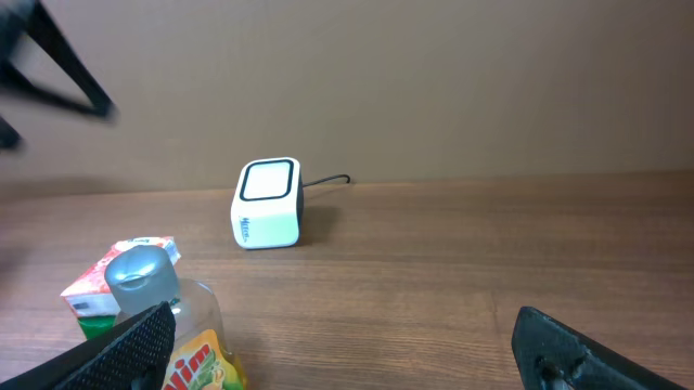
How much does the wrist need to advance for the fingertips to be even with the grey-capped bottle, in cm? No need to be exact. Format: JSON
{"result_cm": 7}
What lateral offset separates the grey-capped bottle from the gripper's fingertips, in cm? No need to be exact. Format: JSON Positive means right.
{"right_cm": -10}
